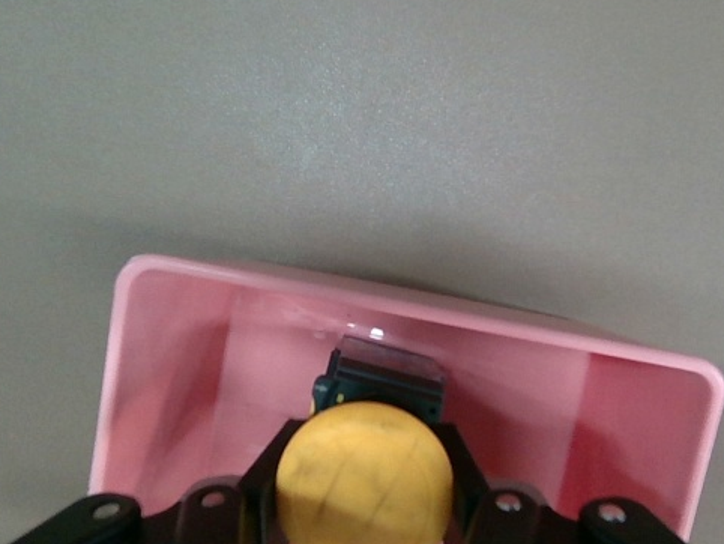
1. Camera-to-point at (392, 172) range? Measure in centimetres.
19.9 cm from the camera.
2. Can you estimate how far the point at (688, 395) is from the point at (392, 172)? Measure in centimetres.
Just about 11.4 cm.
3. How far is it from the point at (277, 341) over to the point at (90, 29)? Measure in centimetres.
They're about 12.4 cm apart.
4. Tell me the distance from the camera to the point at (470, 504). Measure in centimetres.
It's roughly 12.3 cm from the lens.
5. Would you say the point at (277, 341) or the point at (412, 538) is farther from the camera?
The point at (277, 341) lies farther out.
